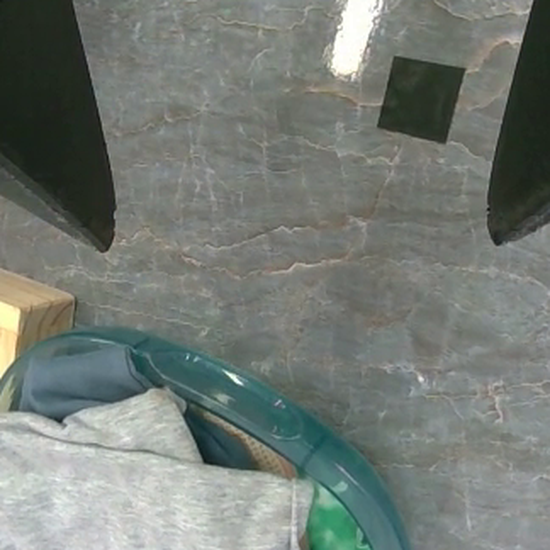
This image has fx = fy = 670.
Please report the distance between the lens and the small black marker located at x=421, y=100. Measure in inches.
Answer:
approx. 13.3 in
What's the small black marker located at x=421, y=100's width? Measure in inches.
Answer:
approx. 1.4 in
